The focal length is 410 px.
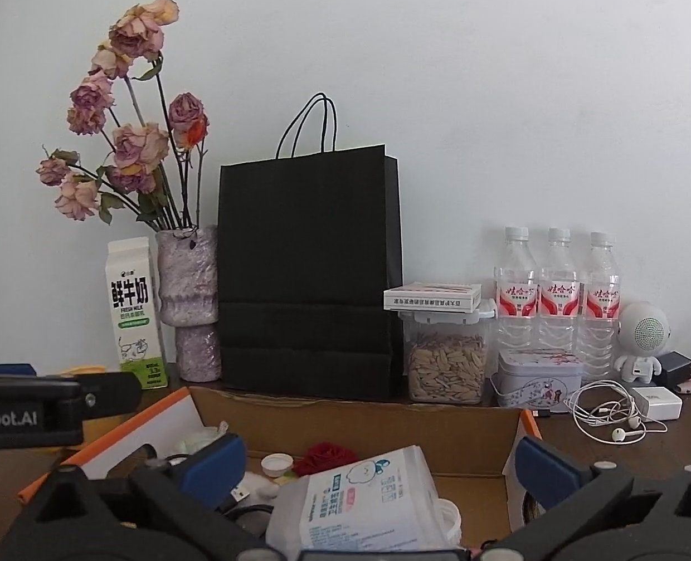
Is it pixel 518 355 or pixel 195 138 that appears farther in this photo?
pixel 518 355

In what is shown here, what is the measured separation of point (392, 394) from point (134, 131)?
1.652ft

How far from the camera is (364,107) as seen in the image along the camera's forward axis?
61.2 centimetres

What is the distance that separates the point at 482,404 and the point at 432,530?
1.188 feet

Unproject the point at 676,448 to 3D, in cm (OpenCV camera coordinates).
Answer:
(35.8, 16.9, 31.4)

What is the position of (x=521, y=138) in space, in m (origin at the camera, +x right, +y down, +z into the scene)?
(0.253, -0.219, 0.552)

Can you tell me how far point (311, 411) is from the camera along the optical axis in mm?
357

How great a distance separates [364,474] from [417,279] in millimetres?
442

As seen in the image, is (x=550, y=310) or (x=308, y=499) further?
(x=550, y=310)

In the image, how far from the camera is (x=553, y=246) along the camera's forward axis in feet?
1.744

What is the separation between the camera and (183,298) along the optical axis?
591 mm

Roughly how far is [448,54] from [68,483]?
67.6cm

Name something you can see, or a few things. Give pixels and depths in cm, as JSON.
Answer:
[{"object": "white wipes pack", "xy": [365, 496], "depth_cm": 17.7}, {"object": "seed jar", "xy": [444, 362], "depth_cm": 49.3}, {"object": "box", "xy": [359, 423], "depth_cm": 34.6}, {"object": "tin", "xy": [539, 381], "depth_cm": 44.8}]

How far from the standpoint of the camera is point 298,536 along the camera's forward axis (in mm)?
166

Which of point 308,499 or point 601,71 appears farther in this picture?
point 601,71

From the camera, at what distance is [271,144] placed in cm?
66.0

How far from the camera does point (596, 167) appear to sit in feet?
1.713

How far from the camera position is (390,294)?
0.452 m
